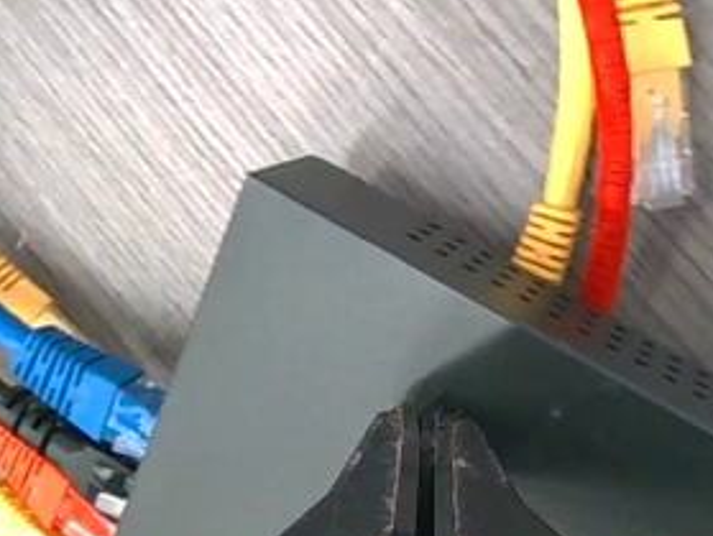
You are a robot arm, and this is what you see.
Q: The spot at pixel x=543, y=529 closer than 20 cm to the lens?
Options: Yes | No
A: Yes
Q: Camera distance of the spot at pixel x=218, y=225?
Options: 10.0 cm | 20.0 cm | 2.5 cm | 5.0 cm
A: 20.0 cm
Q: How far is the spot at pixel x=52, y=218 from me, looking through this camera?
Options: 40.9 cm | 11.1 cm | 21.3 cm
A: 21.3 cm
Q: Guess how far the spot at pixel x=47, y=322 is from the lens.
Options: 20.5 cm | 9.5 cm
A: 20.5 cm
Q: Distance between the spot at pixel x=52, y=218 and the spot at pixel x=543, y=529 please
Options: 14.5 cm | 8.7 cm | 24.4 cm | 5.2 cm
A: 14.5 cm
